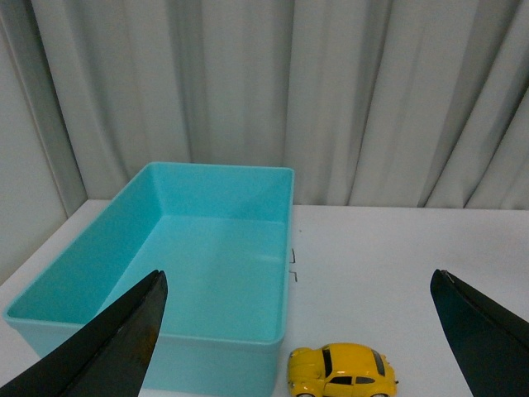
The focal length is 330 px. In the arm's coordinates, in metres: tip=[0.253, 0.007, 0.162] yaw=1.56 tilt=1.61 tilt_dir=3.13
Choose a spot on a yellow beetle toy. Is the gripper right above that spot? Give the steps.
Yellow beetle toy: pixel (340, 370)
Spot straight below the gripper: below the image
Offset right in the image ≈ 0.067 m
Offset up in the image ≈ 0.115 m
Image right, in the arm's axes = (cos(yaw), sin(yaw)) = (cos(1.56), sin(1.56)) = (0.011, 1.000)
Image up, in the arm's axes = (-sin(yaw), cos(yaw)) = (-1.000, 0.011)
Move = offset right · image right + offset up · image up = 0.067 · (0.011, 1.000) + 0.115 · (-1.000, 0.011) = (-0.114, 0.068) m
Goal = tip + move = (0.253, 0.007) + (-0.114, 0.068) = (0.139, 0.075) m
Length of the move = √((-0.114)² + 0.068²) = 0.133 m
Lined up (within 0.02 m)? 0.133 ≥ 0.02, so no
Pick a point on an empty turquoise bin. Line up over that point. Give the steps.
Empty turquoise bin: pixel (108, 274)
Spot straight below the gripper: below the image
Offset right in the image ≈ -0.203 m
Offset up in the image ≈ 0.249 m
Image right, in the arm's axes = (cos(yaw), sin(yaw)) = (cos(1.56), sin(1.56)) = (0.011, 1.000)
Image up, in the arm's axes = (-sin(yaw), cos(yaw)) = (-1.000, 0.011)
Move = offset right · image right + offset up · image up = -0.203 · (0.011, 1.000) + 0.249 · (-1.000, 0.011) = (-0.251, -0.200) m
Goal = tip + move = (0.253, 0.007) + (-0.251, -0.200) = (0.002, -0.193) m
Length of the move = √((-0.251)² + (-0.200)²) = 0.321 m
Lined up already (within 0.02 m)? 0.321 ≥ 0.02, so no
